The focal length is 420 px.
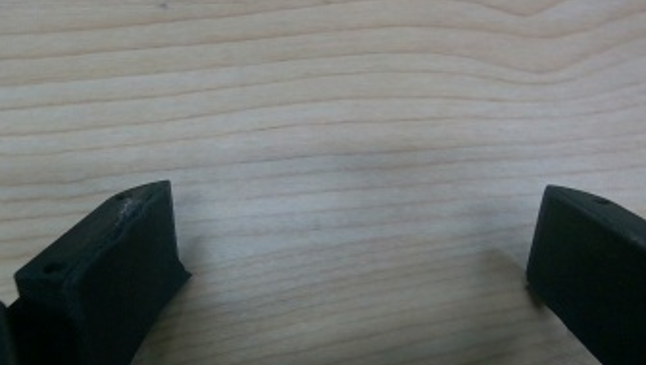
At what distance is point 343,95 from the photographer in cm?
12.7

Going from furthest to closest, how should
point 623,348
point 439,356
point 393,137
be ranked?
point 393,137 → point 439,356 → point 623,348

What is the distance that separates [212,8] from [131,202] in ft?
0.291

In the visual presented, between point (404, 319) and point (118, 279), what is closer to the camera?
point (118, 279)

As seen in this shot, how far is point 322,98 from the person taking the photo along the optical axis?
0.415ft

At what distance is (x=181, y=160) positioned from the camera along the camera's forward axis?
11.7 centimetres

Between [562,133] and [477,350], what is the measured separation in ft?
0.224

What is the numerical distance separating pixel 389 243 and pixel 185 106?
72mm

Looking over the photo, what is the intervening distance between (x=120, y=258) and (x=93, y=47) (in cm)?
9.5

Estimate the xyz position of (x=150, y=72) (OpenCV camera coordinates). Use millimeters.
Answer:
(-54, -35, 130)

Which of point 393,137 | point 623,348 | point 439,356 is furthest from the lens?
point 393,137

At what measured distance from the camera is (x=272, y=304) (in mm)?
99

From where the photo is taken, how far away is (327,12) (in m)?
0.143

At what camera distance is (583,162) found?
11.8 centimetres

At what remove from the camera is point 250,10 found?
0.142m

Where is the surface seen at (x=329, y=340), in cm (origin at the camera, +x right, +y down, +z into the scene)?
(0.2, 3.7, 9.5)

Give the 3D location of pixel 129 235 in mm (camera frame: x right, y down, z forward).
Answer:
(-34, 9, 73)

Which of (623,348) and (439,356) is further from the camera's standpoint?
(439,356)

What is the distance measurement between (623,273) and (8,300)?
128 mm

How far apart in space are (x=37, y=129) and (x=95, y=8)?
0.162 feet

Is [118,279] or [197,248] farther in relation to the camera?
[197,248]

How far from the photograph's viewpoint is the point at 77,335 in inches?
2.42

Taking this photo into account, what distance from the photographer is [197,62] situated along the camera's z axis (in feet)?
0.434
